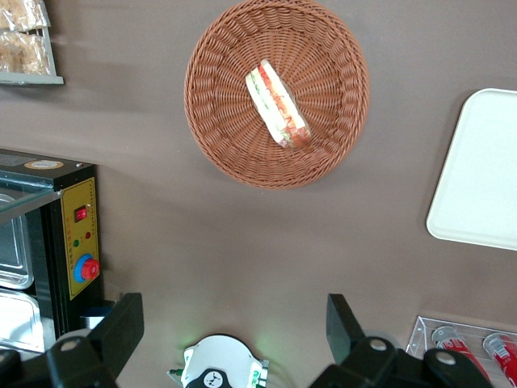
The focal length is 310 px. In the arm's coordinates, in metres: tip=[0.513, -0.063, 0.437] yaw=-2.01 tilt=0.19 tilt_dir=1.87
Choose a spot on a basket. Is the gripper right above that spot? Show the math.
Basket: pixel (218, 121)
Where the gripper would land: (285, 159)
Error right in the picture ≈ -0.120 m
Error up in the picture ≈ 0.066 m
Picture right, in the arm's axes = (cos(yaw), sin(yaw)) = (cos(-2.01), sin(-2.01)) = (-0.425, -0.905)
Picture up, in the arm's axes = (-sin(yaw), cos(yaw)) = (0.905, -0.425)
Move = error right × picture right + error up × picture up = -0.120 × (-0.425, -0.905) + 0.066 × (0.905, -0.425) = (0.111, 0.081) m
Goal = tip + move = (0.513, -0.063) + (0.111, 0.081) = (0.624, 0.018) m
Distance to move = √(0.111² + 0.081²) = 0.137 m
Lined up (within 0.02 m)? 0.137 ≥ 0.02, so no
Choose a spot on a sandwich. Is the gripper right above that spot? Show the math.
Sandwich: pixel (277, 105)
Where the gripper would land: (285, 159)
Error right in the picture ≈ -0.008 m
Error up in the picture ≈ 0.094 m
Picture right, in the arm's axes = (cos(yaw), sin(yaw)) = (cos(-2.01), sin(-2.01)) = (-0.425, -0.905)
Picture up, in the arm's axes = (-sin(yaw), cos(yaw)) = (0.905, -0.425)
Move = error right × picture right + error up × picture up = -0.008 × (-0.425, -0.905) + 0.094 × (0.905, -0.425) = (0.088, -0.033) m
Goal = tip + move = (0.513, -0.063) + (0.088, -0.033) = (0.601, -0.096) m
Distance to move = √(0.088² + (-0.033)²) = 0.094 m
Lined up (within 0.02 m)? 0.094 ≥ 0.02, so no
